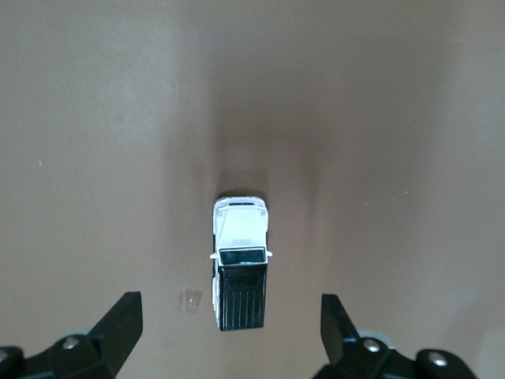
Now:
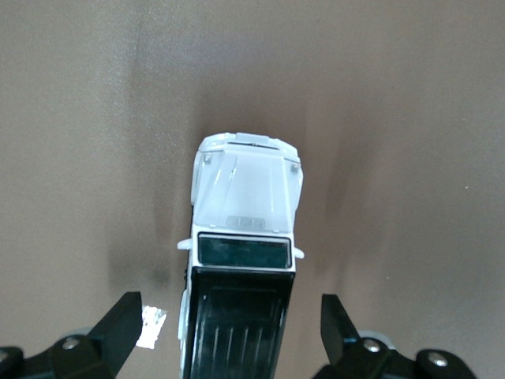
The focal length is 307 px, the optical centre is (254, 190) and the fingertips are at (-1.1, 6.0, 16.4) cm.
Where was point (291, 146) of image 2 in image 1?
[260, 199]
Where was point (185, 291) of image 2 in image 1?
[214, 278]
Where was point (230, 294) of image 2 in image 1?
[238, 277]
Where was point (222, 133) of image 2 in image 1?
[225, 197]
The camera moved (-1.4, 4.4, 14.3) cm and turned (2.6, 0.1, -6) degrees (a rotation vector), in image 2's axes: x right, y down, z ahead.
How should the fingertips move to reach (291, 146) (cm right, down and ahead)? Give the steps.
Same point in image 1: (260, 199)
Lens distortion: small
Without the rotation = (260, 199) rotated by (-2.6, -0.1, 6) degrees = (258, 213)
Shift in y = 213 − 146 = 67 px
Pixels from centre = 213 − 190 = 23 px
Depth = (focal length × move down − pixels from centre × move ahead) ÷ shift = (307 × 4.4 − 23 × 14.3) ÷ 67 = (1350.8 − 328.9) ÷ 67 = 1021.9 ÷ 67 = 15.3 cm
Right of the camera = (x − centre x) × depth ÷ focal length = (291 − 254) × 15.3 ÷ 307 = 1.8 cm
Down from the camera = (y − centre y) × depth ÷ focal length = (146 − 190) × 15.3 ÷ 307 = -2.2 cm
From the fingertips = (right, down, depth) − fingertips = (1.8, -2.2, 15.3) − (-1.1, 6.0, 16.4) = (2.9, -8.2, -1.1) cm
Between the fingers? no
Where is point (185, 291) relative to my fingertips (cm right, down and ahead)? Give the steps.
Same point in image 1: (214, 278)
Lens distortion: small
Without the rotation = (214, 278) rotated by (-2.6, -0.1, 6) degrees = (203, 288)
Shift in x = 203 − 185 = 18 px
Pixels from centre = 203 − 254 = -51 px
Depth = (focal length × move right − pixels from centre × move ahead) ÷ shift = (307 × (-1.4) − (-51) × 14.3) ÷ 18 = (-429.8 − (-729.3)) ÷ 18 = 299.5 ÷ 18 = 16.6 cm
Right of the camera = (x − centre x) × depth ÷ focal length = (185 − 254) × 16.6 ÷ 307 = -3.7 cm
Down from the camera = (y − centre y) × depth ÷ focal length = (291 − 190) × 16.6 ÷ 307 = 5.5 cm
From the fingertips = (right, down, depth) − fingertips = (-3.7, 5.5, 16.6) − (-1.1, 6.0, 16.4) = (-2.6, -0.5, 0.2) cm
Between the fingers? maybe
